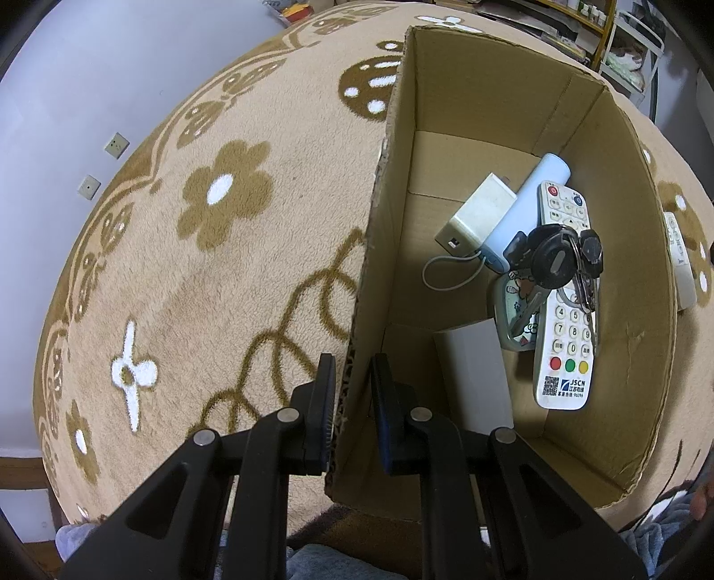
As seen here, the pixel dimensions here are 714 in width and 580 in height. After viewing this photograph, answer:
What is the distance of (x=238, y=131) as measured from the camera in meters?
0.249

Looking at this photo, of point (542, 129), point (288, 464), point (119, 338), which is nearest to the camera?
point (288, 464)

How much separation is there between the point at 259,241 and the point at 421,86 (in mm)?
174

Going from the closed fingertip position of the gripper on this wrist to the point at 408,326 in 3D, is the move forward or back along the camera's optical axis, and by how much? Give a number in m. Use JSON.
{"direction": "forward", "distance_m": 0.046}

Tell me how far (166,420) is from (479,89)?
373 millimetres

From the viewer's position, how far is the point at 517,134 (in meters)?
0.171

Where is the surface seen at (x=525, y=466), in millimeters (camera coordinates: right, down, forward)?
(46, 46, 51)

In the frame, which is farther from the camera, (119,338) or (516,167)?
(119,338)

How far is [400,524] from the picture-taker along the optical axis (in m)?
0.150

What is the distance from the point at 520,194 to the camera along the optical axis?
0.154 metres

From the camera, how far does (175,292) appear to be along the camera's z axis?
21.3 centimetres

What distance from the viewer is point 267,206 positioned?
0.214 meters

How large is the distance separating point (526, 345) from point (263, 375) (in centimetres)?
17.9

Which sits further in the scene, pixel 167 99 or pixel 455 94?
pixel 167 99

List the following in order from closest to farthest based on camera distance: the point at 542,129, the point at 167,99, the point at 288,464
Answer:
the point at 288,464, the point at 542,129, the point at 167,99

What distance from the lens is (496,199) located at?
143 mm

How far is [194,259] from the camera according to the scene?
216 millimetres

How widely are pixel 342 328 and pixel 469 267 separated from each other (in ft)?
0.317

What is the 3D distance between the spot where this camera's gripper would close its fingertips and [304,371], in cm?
6.7

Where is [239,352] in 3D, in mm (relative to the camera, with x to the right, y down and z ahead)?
(-86, 46, 193)

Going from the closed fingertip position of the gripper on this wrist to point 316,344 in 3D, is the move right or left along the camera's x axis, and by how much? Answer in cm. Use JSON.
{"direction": "left", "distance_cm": 2.5}

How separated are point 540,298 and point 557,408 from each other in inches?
2.46

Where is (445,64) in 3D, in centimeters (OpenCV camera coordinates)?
(6.2, -15.2, 13.0)

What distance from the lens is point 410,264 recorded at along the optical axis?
18.5 cm

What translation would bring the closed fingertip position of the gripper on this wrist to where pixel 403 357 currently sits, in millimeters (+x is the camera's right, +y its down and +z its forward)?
(33, 8, 43)

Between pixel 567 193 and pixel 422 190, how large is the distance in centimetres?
11.1

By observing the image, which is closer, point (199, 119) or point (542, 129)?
point (542, 129)
